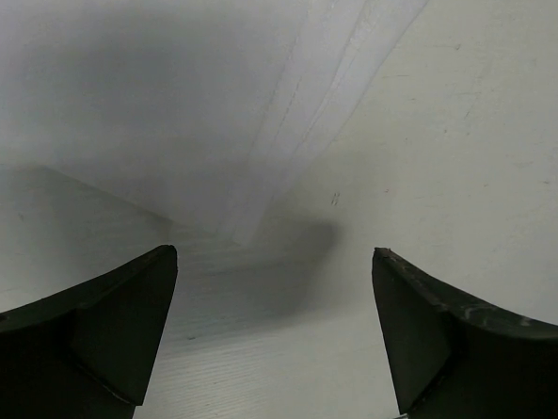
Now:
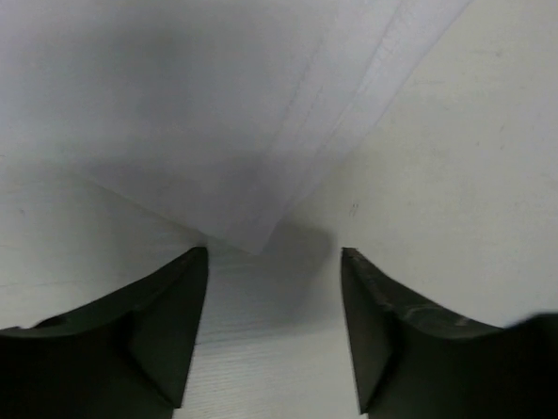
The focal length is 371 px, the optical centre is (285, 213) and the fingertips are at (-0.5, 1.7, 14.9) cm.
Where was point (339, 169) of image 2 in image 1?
[318, 161]
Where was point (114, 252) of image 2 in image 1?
[108, 252]
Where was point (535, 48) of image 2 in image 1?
[490, 41]
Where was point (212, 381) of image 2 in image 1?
[212, 374]
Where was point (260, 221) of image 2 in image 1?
[247, 214]
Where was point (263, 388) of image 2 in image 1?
[263, 378]
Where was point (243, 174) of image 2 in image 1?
[228, 171]
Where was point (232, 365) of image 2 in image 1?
[231, 357]
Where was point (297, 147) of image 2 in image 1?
[278, 143]
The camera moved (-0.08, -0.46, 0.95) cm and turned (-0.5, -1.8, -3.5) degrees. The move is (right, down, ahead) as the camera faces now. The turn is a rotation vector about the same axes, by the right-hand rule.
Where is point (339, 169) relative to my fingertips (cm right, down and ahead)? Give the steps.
Match in image 1: (318, 161)
Lens distortion: small
Without the rotation = (318, 161) rotated by (0.5, 1.8, 3.5) degrees = (333, 160)
Parallax in y = 160 − 169 = -9 px, too small to triangulate
Depth ≈ 14.2 cm
Right of the camera = (x − centre x) × depth / focal length = (339 − 285) × 14.2 / 371 = 2.1 cm
Down from the camera = (y − centre y) × depth / focal length = (169 − 213) × 14.2 / 371 = -1.7 cm
Offset = (right, down, depth) − fingertips = (2.1, -1.7, 14.2) − (-0.5, 1.7, 14.9) = (2.6, -3.4, -0.7) cm
Between the fingers? no
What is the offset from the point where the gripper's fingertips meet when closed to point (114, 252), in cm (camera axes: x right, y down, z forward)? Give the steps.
Match in image 1: (108, 252)
Lens distortion: small
Without the rotation = (108, 252) rotated by (0.5, 1.8, 3.5) degrees = (120, 238)
Parallax in y = 238 − 252 = -14 px
Pixels from centre = 238 − 213 = 25 px
Depth = (focal length × move down − pixels from centre × move ahead) / parallax = (371 × (-0.46) − 25 × 0.95) / (-14) = (-170.66 − 23.75) / (-14) = -194.41 / (-14) = 13.9 cm
Right of the camera = (x − centre x) × depth / focal length = (114 − 285) × 13.9 / 371 = -6.4 cm
Down from the camera = (y − centre y) × depth / focal length = (252 − 213) × 13.9 / 371 = 1.5 cm
Offset = (right, down, depth) − fingertips = (-6.4, 1.5, 13.9) − (-0.5, 1.7, 14.9) = (-5.9, -0.2, -1.0) cm
Between the fingers? no
